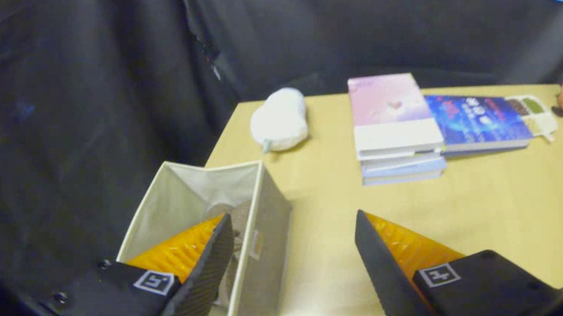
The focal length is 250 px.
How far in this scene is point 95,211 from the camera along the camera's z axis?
0.46 m

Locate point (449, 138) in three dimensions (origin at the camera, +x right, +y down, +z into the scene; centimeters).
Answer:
(31.4, -3.1, 38.4)

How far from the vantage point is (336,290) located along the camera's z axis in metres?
0.33

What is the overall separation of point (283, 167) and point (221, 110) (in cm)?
45.8

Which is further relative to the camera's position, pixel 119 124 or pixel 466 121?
pixel 119 124

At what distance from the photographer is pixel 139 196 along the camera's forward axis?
600 millimetres

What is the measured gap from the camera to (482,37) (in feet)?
1.55

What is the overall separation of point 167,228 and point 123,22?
0.58 meters

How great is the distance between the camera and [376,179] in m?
0.44

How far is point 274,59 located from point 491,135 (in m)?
0.68

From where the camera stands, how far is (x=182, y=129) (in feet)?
2.48

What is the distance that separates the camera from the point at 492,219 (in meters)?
0.31

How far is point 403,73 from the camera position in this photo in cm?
67.9

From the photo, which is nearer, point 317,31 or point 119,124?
point 119,124

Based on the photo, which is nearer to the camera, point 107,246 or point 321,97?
point 107,246

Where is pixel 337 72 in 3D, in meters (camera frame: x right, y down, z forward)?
(0.184, -0.320, 0.744)

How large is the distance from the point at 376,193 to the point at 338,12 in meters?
0.57
